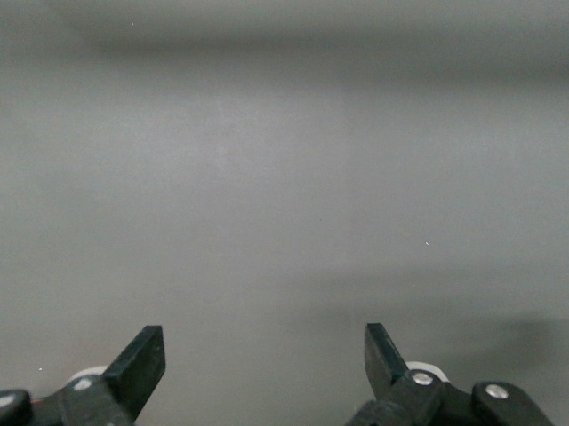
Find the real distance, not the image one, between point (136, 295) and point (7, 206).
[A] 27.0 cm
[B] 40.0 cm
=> [A] 27.0 cm
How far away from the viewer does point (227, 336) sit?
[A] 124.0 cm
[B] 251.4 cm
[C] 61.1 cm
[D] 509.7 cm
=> [C] 61.1 cm
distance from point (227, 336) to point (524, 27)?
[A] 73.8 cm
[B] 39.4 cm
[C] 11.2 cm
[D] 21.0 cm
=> [A] 73.8 cm
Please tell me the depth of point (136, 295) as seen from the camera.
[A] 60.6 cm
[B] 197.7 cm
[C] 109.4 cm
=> [A] 60.6 cm
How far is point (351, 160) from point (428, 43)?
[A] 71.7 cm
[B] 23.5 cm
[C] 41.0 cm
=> [B] 23.5 cm
